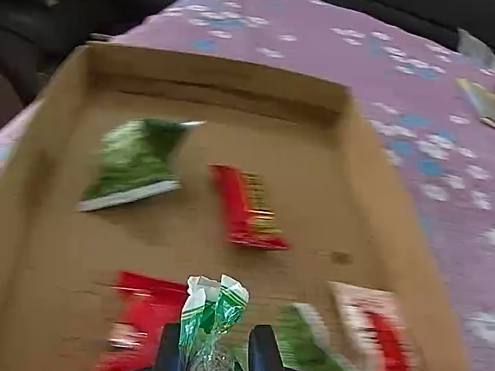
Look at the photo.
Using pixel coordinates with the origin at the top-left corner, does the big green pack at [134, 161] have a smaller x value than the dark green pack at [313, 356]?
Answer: Yes
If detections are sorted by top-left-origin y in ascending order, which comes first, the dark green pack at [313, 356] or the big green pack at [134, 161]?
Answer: The big green pack
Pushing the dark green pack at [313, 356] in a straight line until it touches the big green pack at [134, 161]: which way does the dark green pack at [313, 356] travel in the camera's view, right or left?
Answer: Left
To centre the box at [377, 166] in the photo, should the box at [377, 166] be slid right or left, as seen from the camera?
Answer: Left
